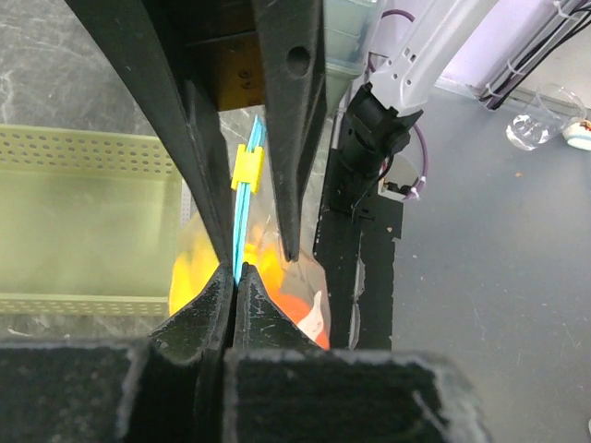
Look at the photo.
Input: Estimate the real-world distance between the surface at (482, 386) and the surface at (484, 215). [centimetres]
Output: Roughly 27 cm.
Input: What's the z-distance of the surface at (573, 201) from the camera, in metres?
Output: Roughly 0.74 m.
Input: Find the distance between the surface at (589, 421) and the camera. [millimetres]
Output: Roughly 533 mm.
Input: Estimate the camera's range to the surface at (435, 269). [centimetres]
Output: Roughly 59 cm.
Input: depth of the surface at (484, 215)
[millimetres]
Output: Roughly 664 mm.
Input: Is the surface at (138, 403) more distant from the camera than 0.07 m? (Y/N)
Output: N.
